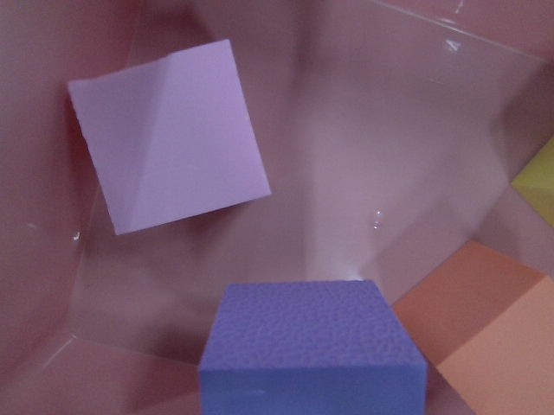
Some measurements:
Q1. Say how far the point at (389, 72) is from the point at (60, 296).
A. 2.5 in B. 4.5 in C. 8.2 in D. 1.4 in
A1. C

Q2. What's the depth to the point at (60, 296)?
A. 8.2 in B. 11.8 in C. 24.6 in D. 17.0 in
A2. A

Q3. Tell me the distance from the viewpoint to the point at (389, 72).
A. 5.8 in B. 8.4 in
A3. B

